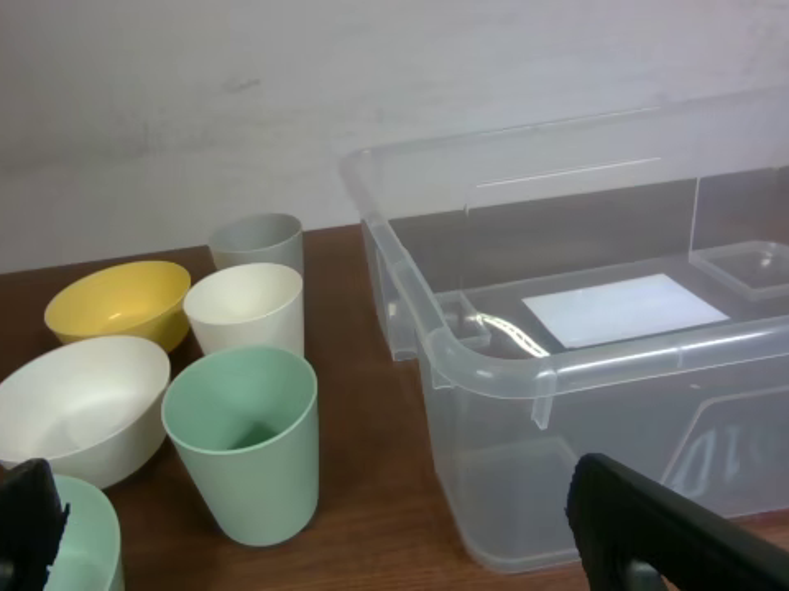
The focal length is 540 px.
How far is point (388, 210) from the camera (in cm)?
40.9
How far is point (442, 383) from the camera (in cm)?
16.8
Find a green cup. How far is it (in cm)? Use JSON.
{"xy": [240, 404], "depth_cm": 29.5}
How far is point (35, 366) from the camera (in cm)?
36.0
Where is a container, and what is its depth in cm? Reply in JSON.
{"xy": [641, 222], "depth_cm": 43.9}
